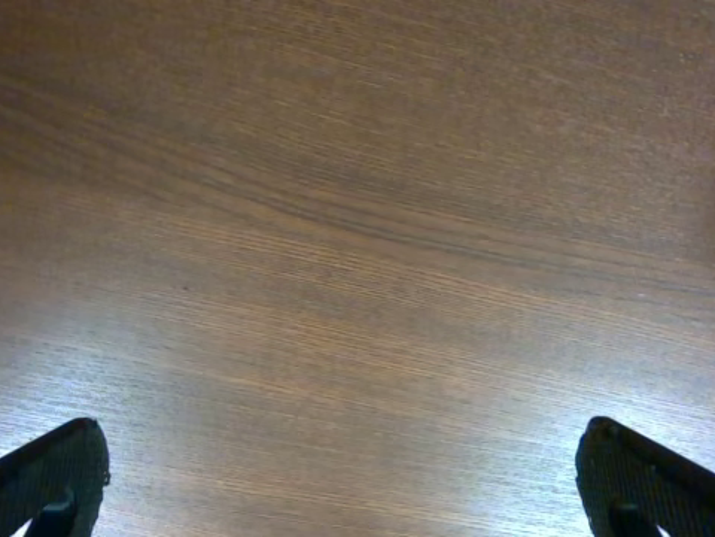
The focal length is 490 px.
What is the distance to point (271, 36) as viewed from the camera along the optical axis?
0.259 meters

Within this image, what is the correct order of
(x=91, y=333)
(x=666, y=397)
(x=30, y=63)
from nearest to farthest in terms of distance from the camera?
1. (x=30, y=63)
2. (x=91, y=333)
3. (x=666, y=397)

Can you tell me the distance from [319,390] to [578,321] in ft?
0.542

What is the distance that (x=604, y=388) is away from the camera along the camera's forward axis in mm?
308

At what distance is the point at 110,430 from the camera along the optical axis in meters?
0.304

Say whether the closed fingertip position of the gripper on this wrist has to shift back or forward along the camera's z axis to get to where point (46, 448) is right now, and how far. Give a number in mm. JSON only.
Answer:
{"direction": "back", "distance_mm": 19}

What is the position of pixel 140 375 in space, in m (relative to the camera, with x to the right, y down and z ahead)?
(-0.135, 0.066, 0.297)

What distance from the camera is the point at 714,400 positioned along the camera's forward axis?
312 millimetres

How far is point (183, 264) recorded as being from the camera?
283 millimetres

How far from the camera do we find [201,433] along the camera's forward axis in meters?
0.306

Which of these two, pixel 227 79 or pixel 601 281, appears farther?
pixel 601 281

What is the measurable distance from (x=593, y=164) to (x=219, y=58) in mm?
218

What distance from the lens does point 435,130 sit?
272 mm

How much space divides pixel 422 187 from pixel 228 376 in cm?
16.4

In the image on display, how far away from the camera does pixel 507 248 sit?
0.287 meters

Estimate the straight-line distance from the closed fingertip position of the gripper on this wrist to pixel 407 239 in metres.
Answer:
0.198

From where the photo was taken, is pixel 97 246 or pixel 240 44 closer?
pixel 240 44

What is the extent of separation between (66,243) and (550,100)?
0.949 feet

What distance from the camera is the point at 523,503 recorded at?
0.324 m

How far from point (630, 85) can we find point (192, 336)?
291 mm

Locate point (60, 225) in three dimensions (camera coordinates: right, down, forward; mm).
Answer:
(-173, -25, 276)

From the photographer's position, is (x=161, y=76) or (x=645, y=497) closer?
(x=645, y=497)

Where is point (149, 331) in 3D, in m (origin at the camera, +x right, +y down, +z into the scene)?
(-0.127, 0.039, 0.291)

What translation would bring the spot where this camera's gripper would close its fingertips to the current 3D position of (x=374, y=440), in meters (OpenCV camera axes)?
(0.014, 0.077, 0.216)

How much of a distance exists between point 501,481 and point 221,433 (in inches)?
7.32

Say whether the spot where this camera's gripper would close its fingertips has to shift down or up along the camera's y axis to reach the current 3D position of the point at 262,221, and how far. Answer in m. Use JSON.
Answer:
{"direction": "up", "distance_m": 0.061}

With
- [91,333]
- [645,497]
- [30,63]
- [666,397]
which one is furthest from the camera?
[666,397]
